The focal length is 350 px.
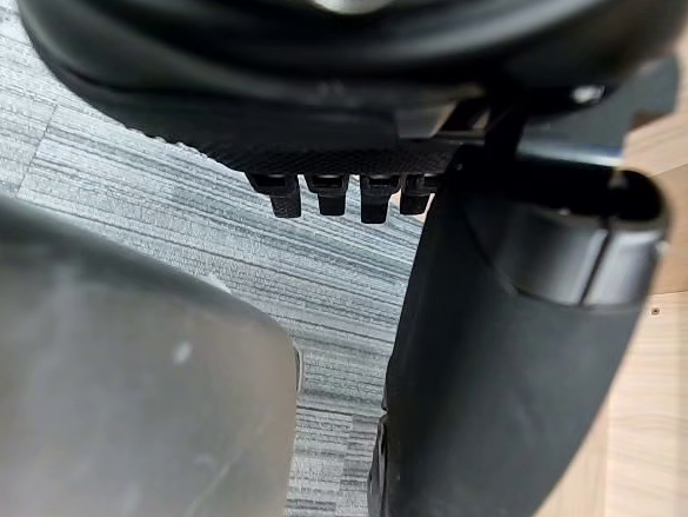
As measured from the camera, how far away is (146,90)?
48 millimetres

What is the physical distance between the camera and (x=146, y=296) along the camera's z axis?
0.295 ft

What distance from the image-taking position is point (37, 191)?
42.9cm

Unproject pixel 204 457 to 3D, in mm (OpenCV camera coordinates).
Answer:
(-38, 54, 95)

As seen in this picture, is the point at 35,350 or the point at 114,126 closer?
the point at 35,350

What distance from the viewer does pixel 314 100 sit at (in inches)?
1.86

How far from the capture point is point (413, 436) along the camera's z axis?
0.059 meters

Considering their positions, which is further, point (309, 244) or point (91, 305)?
point (309, 244)

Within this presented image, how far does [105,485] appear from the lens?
78mm

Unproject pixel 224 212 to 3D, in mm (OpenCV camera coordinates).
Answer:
(-169, -65, 504)

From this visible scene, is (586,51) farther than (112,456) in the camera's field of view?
No

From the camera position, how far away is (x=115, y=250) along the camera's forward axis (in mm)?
91

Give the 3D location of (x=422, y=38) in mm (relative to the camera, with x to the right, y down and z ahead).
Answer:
(9, -25, 40)

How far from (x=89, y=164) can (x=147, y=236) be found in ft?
0.359

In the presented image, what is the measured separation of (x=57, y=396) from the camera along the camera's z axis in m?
0.074

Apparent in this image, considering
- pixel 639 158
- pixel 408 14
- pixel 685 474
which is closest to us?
pixel 408 14

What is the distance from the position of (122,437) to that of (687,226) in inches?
20.48

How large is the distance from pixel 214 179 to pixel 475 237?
515mm

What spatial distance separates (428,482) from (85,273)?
0.274ft

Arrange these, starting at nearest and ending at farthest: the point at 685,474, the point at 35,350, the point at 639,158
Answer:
the point at 35,350 < the point at 639,158 < the point at 685,474

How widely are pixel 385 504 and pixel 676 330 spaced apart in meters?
0.703

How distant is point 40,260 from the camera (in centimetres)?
7.4

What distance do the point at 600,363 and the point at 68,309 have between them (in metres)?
0.099
